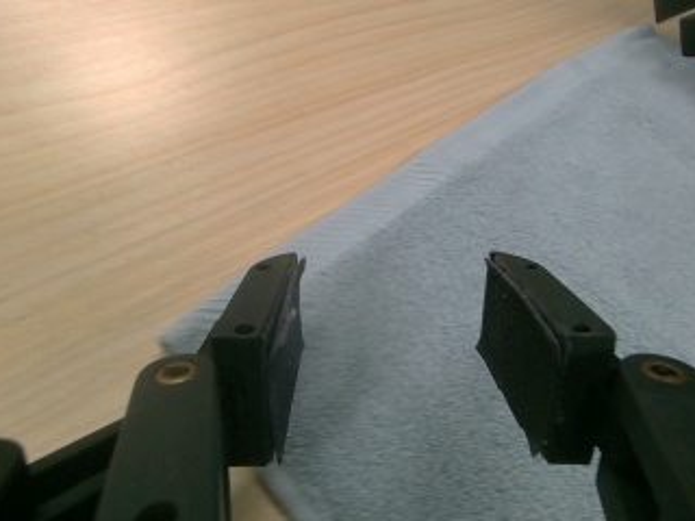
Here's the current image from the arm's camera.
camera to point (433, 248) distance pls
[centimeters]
It's about 16.5 cm away.

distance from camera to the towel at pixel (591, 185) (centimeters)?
I'd say 20.6 cm.

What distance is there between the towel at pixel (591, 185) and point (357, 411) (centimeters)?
Around 15.1 cm, point to point.

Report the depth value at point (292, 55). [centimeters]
The camera is 20.7 cm from point (292, 55).

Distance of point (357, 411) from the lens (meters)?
About 0.128 m from the camera.

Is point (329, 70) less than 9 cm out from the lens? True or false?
false

